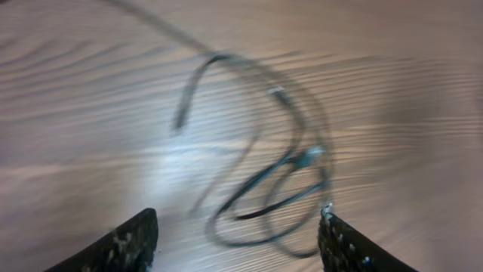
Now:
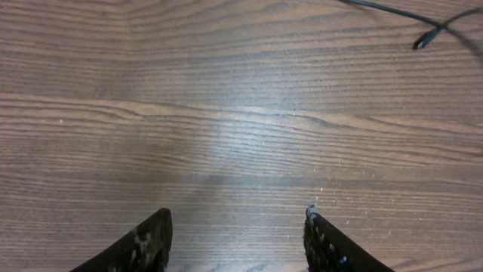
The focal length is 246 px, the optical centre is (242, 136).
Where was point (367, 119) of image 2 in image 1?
[261, 139]
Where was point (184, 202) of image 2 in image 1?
hidden
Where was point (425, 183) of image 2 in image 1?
[318, 185]
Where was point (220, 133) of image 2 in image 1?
[120, 180]
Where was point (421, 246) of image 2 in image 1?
hidden
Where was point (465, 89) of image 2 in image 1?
[332, 102]
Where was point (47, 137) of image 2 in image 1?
out of view
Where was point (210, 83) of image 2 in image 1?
[101, 131]
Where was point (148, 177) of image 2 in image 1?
[38, 247]
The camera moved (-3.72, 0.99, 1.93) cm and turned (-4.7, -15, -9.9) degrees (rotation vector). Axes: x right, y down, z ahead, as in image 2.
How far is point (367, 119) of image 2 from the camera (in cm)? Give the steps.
Same point in image 1: (261, 139)
Lens distortion: small
Corrected for the turn = (261, 139) rotated by (4.7, 15, 9.9) degrees = (329, 128)
Parallax in x = 329 - 367 = -38 px
Pixels from centre = 329 - 242 = 87 px
Depth = (focal length * move right - pixels from centre * move ahead) / parallax = (246 * (-3.72) - 87 * 1.93) / (-38) = (-915.12 - 167.91) / (-38) = -1083.03 / (-38) = 28.5 cm
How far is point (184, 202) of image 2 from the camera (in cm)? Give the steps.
Same point in image 1: hidden, so can't triangulate
Depth ≈ 24.7 cm
